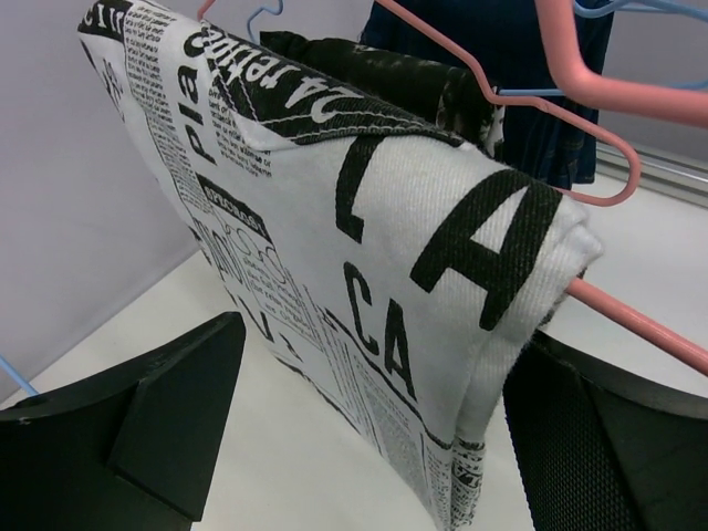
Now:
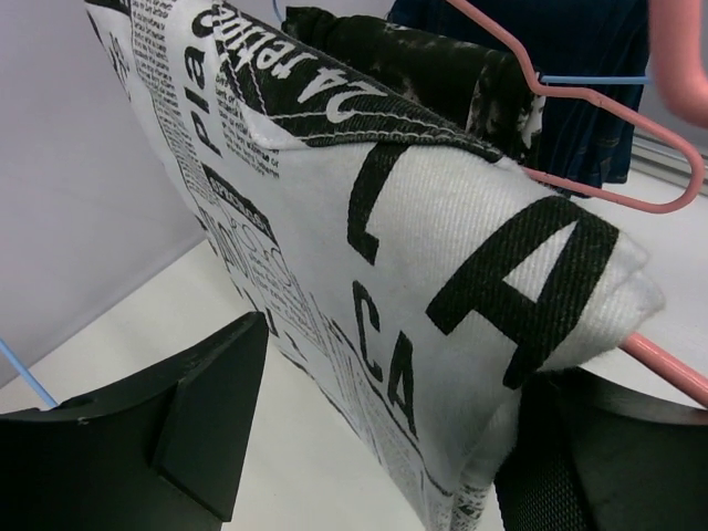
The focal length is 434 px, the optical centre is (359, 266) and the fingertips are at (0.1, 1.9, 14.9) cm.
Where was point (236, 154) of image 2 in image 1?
[230, 160]
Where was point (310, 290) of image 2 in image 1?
[304, 283]
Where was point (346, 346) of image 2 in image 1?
[341, 333]
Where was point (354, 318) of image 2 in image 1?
[347, 298]
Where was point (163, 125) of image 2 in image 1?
[157, 141]
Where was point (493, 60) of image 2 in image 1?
[455, 76]
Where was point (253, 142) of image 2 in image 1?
[247, 146]
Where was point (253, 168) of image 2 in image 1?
[247, 171]
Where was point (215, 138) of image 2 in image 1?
[209, 148]
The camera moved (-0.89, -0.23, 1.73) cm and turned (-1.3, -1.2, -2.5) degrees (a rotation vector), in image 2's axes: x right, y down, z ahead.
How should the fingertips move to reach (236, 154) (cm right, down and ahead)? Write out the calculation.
Same point in image 1: (230, 160)
Lens distortion: small
Corrected for the turn = (230, 160) rotated by (1.3, 1.2, 2.5) degrees = (244, 145)
Disparity in y = 145 − 154 = -9 px, too small to triangulate
Depth ≈ 15.3 cm
Right of the camera = (x − centre x) × depth ÷ focal length = (236 − 359) × 15.3 ÷ 434 = -4.3 cm
Down from the camera = (y − centre y) × depth ÷ focal length = (154 − 266) × 15.3 ÷ 434 = -3.9 cm
From the fingertips = (right, down, depth) − fingertips = (-4.3, -3.9, 15.3) − (0.1, 1.9, 14.9) = (-4.4, -5.8, 0.4) cm
Would the fingertips close on that exact spot? no
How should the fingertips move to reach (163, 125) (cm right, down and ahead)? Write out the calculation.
Same point in image 1: (157, 141)
Lens distortion: small
Corrected for the turn = (157, 141) rotated by (1.3, 1.2, 2.5) degrees = (172, 123)
Disparity in x = 172 − 163 = 9 px, too small to triangulate
Depth ≈ 21.2 cm
Right of the camera ≈ -9.7 cm
Down from the camera ≈ -7.0 cm
From the fingertips = (right, down, depth) − fingertips = (-9.7, -7.0, 21.2) − (0.1, 1.9, 14.9) = (-9.8, -8.9, 6.3) cm
Would the fingertips close on that exact spot? no
